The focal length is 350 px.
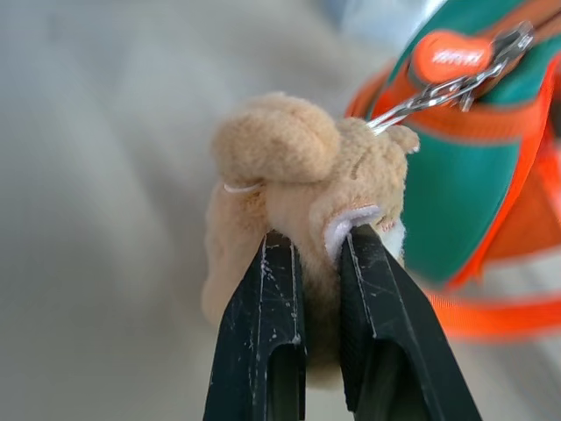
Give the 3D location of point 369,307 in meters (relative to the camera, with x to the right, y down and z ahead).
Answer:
(0.016, 0.017, 0.062)

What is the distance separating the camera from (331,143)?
0.087 m

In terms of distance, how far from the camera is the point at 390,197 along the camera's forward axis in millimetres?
86

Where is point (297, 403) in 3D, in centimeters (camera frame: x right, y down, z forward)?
(0.3, 3.4, 6.1)

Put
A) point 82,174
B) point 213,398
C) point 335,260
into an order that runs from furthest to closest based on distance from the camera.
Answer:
point 82,174 → point 335,260 → point 213,398

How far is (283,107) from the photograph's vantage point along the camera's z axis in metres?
0.089

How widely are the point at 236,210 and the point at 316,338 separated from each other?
1.66 inches

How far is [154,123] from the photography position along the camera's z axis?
17.4 centimetres

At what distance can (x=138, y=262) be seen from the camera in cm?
12.8

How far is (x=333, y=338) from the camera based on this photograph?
0.074 metres

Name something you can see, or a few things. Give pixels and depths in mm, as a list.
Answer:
- plush (298,202): 85 mm

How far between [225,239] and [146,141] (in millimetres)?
91

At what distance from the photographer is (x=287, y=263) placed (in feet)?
0.230

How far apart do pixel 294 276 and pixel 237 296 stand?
0.011 m

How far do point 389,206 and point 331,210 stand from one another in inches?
0.66

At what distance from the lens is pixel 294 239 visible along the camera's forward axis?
0.081 meters

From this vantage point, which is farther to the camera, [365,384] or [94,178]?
[94,178]
